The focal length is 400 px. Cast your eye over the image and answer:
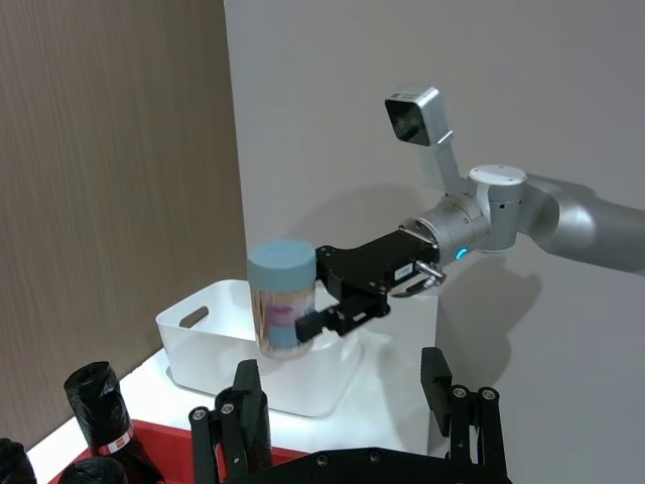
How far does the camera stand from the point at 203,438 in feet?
0.486

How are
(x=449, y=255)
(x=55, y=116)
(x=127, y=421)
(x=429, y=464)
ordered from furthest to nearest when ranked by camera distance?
1. (x=55, y=116)
2. (x=127, y=421)
3. (x=449, y=255)
4. (x=429, y=464)

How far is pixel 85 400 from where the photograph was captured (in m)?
0.365

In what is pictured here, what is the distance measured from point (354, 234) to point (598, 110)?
532 mm

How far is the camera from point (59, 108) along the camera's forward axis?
1.752ft

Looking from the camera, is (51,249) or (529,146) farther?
(529,146)

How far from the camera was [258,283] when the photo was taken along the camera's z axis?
0.292m

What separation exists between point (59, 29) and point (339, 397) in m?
0.643

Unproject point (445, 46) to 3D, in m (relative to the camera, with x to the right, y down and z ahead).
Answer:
(0.237, -0.370, 0.769)

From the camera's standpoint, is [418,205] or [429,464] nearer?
[429,464]

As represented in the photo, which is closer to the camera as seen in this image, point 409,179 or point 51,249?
point 51,249

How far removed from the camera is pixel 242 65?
2.985 feet

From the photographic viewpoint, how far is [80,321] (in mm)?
577

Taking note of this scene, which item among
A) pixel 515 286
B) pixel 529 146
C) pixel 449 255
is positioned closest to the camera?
pixel 449 255

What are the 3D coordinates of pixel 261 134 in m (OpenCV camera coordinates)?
(-0.149, -0.242, 0.942)

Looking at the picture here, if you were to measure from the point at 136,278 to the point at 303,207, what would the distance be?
41.4cm

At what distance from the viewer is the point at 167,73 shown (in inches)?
28.82

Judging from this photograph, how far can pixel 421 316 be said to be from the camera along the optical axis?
2.797ft

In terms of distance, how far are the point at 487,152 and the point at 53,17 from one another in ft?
2.464

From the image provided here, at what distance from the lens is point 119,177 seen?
635 millimetres

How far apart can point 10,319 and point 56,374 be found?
4.30 inches

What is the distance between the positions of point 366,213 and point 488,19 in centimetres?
44.6

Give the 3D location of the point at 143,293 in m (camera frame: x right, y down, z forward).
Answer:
(-0.318, 0.101, 0.697)
